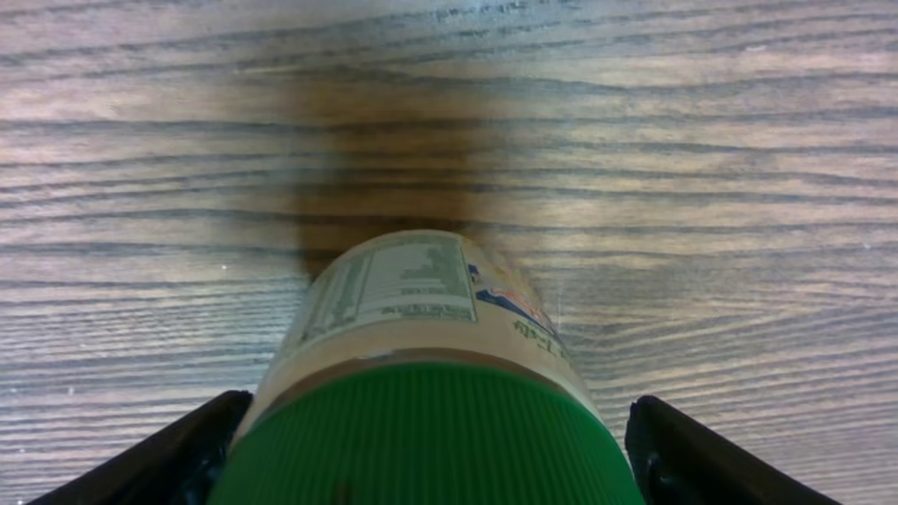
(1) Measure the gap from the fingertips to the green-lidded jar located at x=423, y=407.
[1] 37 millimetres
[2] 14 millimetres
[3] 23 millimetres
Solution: [1]
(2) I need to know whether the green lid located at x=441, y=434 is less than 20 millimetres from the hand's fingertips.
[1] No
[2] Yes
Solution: [1]
